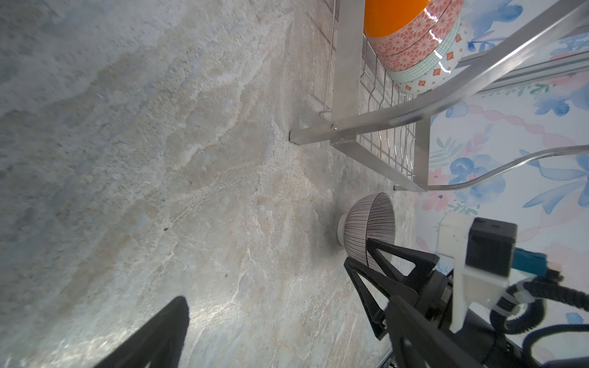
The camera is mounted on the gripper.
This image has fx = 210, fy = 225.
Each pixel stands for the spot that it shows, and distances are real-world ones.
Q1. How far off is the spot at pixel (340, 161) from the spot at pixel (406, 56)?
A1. 16.0 centimeters.

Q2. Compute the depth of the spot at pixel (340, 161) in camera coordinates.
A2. 31.6 centimeters.

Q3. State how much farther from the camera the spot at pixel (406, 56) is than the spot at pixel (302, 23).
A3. 3.9 centimeters.

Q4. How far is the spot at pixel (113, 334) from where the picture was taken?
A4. 12.3 centimeters.

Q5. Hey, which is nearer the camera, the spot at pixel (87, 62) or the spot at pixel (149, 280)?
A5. The spot at pixel (87, 62).

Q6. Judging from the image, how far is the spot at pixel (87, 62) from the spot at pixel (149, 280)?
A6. 12.6 centimeters.

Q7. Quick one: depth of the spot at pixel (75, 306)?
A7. 11.2 centimeters.

